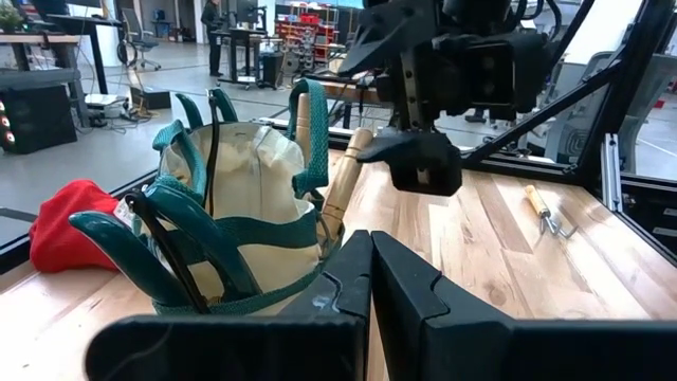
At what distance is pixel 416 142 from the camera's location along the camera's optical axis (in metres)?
0.267

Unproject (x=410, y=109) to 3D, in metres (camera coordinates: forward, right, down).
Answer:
(0.283, 0.058, -0.069)

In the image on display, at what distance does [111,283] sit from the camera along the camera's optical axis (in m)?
0.328

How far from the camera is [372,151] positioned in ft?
0.809

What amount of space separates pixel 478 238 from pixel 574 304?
14.0 centimetres

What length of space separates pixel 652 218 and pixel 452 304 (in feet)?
2.940

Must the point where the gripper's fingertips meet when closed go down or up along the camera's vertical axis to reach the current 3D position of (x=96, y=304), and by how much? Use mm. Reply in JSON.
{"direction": "down", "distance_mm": 80}

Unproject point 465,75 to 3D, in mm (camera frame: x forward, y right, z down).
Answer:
(273, 101, -94)

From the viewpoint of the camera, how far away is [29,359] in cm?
25.1

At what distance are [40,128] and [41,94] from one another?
29.1 centimetres

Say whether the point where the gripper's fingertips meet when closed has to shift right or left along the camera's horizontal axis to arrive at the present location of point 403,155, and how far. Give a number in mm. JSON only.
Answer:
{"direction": "right", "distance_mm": 39}

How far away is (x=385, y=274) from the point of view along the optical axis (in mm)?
83

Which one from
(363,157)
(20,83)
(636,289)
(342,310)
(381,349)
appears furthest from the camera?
(20,83)

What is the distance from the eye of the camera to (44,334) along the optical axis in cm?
27.0

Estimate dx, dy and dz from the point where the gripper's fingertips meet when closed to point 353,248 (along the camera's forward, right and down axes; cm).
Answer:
(-1.9, -0.7, -0.5)

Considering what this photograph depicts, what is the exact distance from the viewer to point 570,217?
1.890ft

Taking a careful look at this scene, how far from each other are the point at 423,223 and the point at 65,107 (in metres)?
3.782

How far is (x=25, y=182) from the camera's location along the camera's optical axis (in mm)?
2403

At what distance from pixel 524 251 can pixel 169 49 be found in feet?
18.165

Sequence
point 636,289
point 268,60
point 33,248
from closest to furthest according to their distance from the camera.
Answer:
point 33,248 → point 636,289 → point 268,60

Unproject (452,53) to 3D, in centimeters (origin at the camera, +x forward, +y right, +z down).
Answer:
(27.0, 8.9, -11.1)

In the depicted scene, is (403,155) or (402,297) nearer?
(402,297)

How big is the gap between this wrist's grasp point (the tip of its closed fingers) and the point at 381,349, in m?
0.206

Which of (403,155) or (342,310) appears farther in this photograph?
(403,155)

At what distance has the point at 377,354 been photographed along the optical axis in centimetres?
27.7

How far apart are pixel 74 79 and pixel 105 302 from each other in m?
3.918

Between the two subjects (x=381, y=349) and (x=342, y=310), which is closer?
(x=342, y=310)
